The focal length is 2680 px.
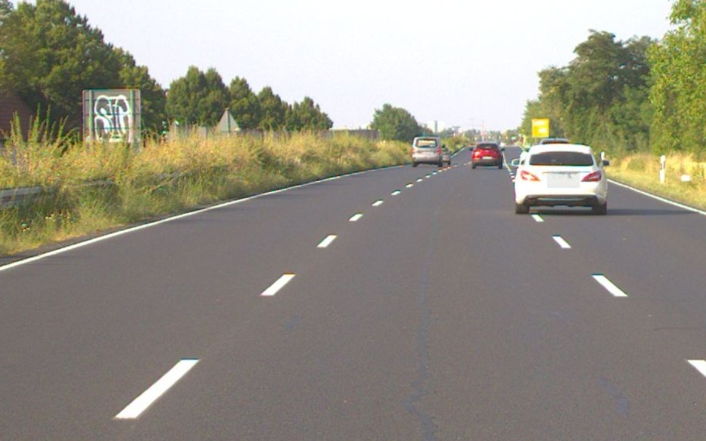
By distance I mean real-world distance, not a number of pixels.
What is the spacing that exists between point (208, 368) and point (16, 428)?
3.68 meters

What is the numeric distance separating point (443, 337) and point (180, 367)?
10.4 ft

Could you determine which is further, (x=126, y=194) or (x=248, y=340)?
(x=126, y=194)

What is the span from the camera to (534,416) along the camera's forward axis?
15030 millimetres

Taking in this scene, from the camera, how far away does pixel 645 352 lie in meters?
19.4

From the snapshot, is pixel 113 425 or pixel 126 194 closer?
pixel 113 425

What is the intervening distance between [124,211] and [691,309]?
918 inches

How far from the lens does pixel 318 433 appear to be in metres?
14.2

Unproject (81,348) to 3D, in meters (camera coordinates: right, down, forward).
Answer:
(-2.00, 0.94, 19.89)

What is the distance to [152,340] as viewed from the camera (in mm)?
20760

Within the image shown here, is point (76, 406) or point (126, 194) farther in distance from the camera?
point (126, 194)

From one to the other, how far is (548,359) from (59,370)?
3453 mm

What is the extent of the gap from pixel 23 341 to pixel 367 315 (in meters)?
4.02

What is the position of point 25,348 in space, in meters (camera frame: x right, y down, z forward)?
(-2.39, 0.93, 19.79)

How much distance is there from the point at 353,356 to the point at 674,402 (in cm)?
379

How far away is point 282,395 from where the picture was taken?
16.4 meters

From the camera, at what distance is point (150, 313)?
24.0 meters

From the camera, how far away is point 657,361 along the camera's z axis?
1857 centimetres

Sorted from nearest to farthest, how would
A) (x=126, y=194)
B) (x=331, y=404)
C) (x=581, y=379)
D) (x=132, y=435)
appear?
(x=132, y=435)
(x=331, y=404)
(x=581, y=379)
(x=126, y=194)

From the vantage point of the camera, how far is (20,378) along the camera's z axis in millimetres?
17530

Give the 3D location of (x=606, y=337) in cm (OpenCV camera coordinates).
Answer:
(197, 91, 2089)

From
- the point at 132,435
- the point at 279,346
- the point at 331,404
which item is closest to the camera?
the point at 132,435

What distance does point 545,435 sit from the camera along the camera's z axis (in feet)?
46.8
